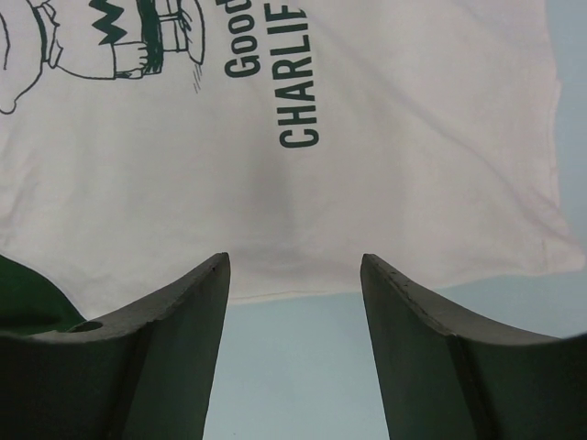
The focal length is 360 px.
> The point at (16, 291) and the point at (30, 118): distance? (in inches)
5.4
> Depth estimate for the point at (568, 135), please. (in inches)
10.0
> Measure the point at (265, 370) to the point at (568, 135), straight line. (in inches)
11.3
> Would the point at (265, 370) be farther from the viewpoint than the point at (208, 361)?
Yes
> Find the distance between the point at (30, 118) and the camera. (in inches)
9.9
